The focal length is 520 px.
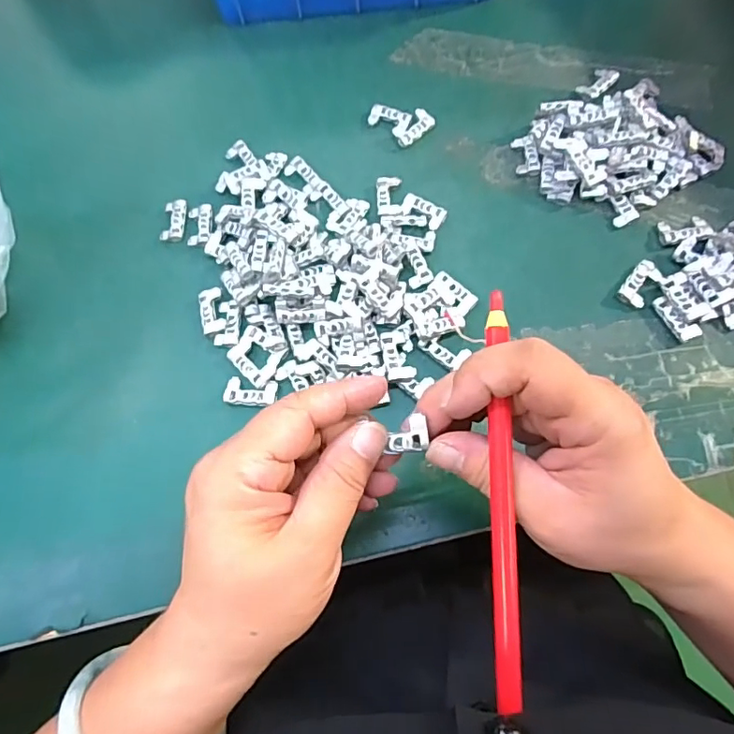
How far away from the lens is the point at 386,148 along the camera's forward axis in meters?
0.370

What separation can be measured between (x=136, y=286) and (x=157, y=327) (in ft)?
0.121

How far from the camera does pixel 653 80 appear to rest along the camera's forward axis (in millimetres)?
379

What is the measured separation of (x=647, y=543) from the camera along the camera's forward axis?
0.623ft

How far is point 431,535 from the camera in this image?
27.8 centimetres

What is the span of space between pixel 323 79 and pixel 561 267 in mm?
232

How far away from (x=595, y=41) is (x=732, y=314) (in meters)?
0.239

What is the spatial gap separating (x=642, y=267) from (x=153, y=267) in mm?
315

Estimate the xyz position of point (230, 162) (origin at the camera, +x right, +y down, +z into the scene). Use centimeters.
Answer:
(-9.7, -14.6, 37.2)

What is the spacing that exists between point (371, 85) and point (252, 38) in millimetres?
112

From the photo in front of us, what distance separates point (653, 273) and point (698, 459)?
0.112 m

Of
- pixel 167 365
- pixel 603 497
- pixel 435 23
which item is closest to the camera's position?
pixel 603 497

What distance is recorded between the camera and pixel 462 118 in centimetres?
37.6

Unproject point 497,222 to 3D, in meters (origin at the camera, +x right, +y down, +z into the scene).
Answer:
(0.087, -0.096, 0.346)

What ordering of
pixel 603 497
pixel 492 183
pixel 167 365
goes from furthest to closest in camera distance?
pixel 492 183
pixel 167 365
pixel 603 497

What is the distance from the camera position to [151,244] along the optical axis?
35.5 cm

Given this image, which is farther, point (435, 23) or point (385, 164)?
point (435, 23)

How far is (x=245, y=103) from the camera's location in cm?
39.6

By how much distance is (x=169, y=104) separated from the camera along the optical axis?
0.402 metres

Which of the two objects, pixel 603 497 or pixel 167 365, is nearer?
pixel 603 497

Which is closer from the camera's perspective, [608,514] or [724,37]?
[608,514]

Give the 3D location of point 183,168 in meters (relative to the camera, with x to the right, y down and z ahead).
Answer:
(-0.132, -0.143, 0.376)

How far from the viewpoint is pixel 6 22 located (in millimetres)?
442
